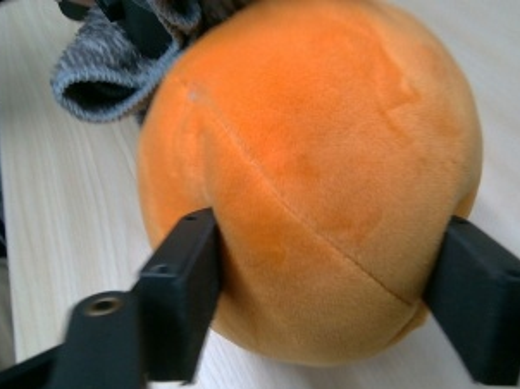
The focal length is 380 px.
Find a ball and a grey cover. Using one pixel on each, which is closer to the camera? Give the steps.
Ball: pixel (307, 172), depth ≈ 7.8 cm
Grey cover: pixel (104, 66), depth ≈ 12.2 cm
Comparison: 7.8 < 12.2
Closer: ball
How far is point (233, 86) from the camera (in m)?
0.10
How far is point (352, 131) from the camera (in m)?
0.08
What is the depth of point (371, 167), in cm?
7.8
